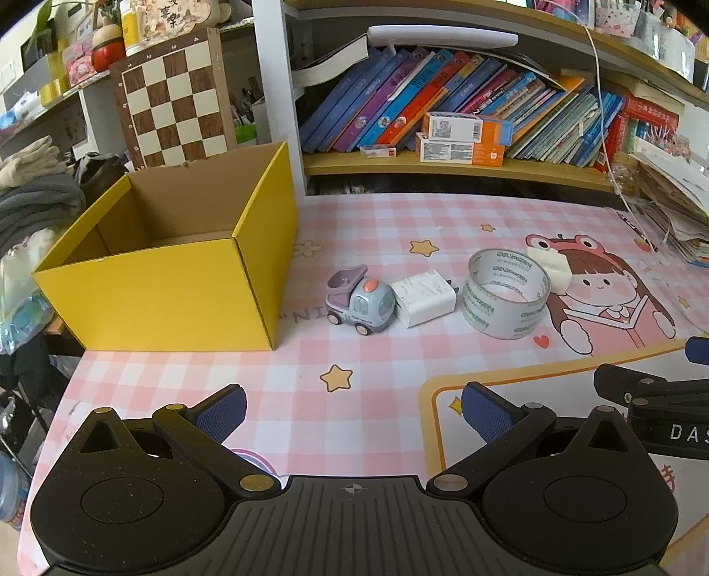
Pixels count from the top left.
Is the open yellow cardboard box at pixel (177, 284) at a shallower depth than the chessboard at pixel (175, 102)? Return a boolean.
true

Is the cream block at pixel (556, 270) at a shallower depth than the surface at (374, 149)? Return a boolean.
true

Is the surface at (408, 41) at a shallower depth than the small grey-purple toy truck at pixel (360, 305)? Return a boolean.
false

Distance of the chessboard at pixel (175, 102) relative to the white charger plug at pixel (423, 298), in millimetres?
From the white charger plug at pixel (423, 298) to the chessboard at pixel (175, 102) it is 368 mm.

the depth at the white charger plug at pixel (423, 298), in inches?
In camera coordinates, the white charger plug at pixel (423, 298) has a depth of 11.2 in.

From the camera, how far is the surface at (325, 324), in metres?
The z-distance from the camera to the surface at (325, 324) is 0.304 m.

